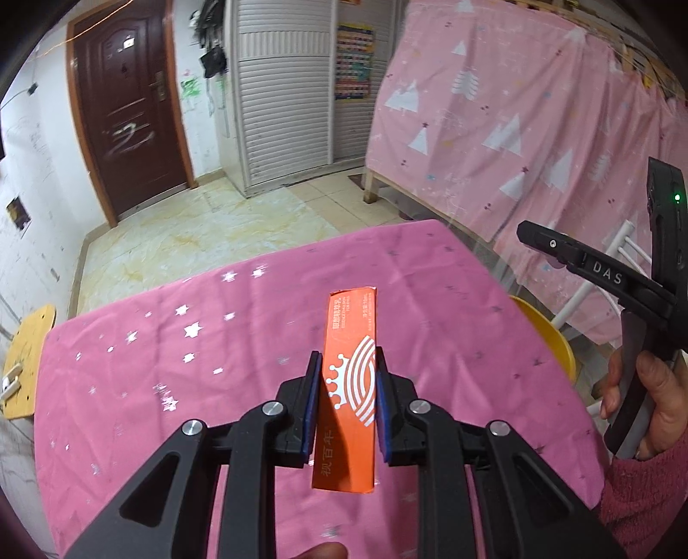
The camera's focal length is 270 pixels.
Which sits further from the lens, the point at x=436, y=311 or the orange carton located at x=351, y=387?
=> The point at x=436, y=311
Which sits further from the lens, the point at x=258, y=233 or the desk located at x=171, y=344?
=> The point at x=258, y=233
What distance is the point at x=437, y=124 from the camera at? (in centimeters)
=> 109.3 cm
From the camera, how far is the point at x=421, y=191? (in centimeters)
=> 135.1 cm
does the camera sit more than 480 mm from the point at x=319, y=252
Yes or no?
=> No
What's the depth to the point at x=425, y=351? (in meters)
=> 0.214 m
